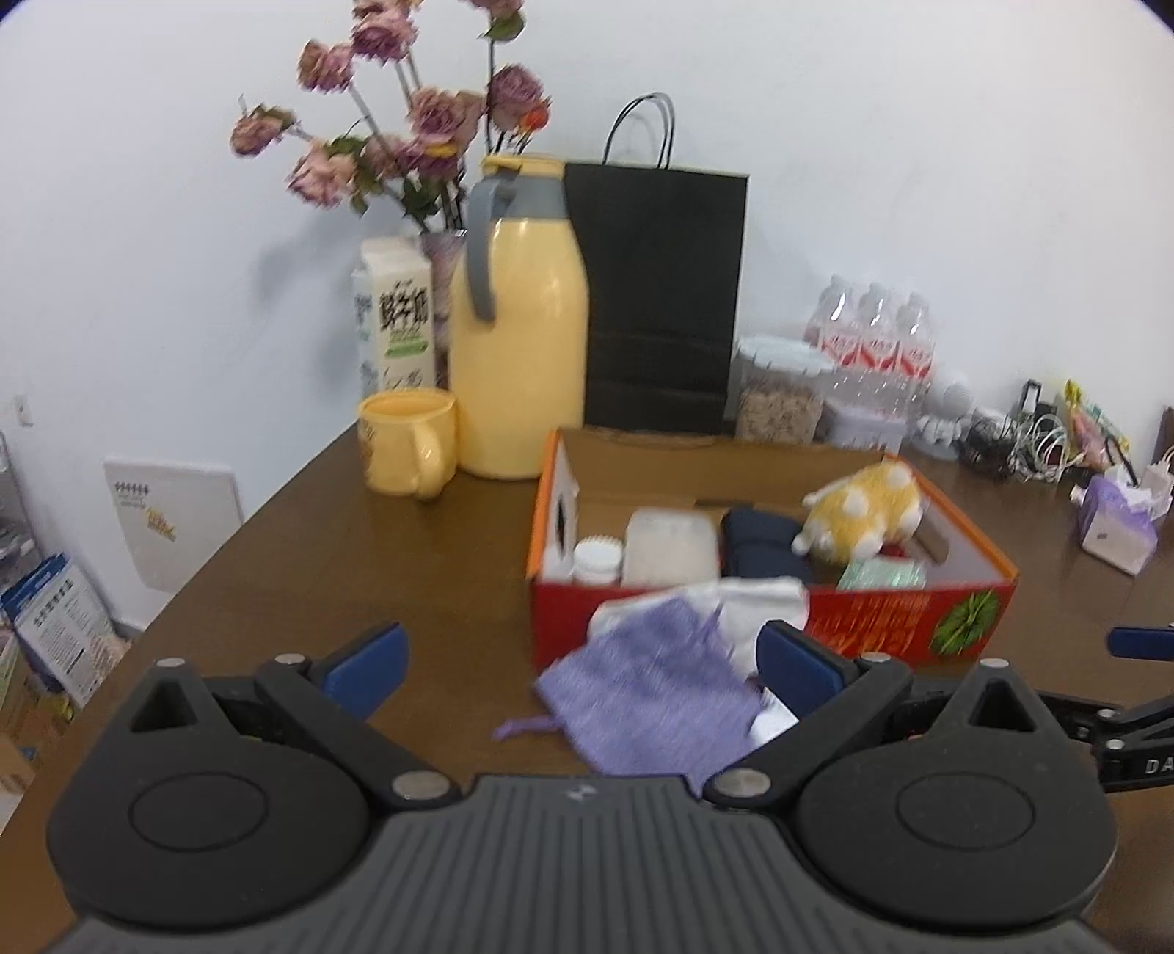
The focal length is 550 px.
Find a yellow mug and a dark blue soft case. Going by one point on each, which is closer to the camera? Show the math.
Yellow mug: at (408, 447), depth ≈ 46.9 cm
Dark blue soft case: at (760, 547), depth ≈ 38.3 cm
Depths: 38.3 < 46.9
Closer: dark blue soft case
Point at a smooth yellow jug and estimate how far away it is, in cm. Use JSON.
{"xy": [518, 338], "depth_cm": 48.2}
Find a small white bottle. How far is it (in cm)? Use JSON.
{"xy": [597, 561], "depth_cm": 38.8}
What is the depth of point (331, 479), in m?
0.52
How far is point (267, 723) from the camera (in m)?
0.08
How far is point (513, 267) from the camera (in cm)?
45.6
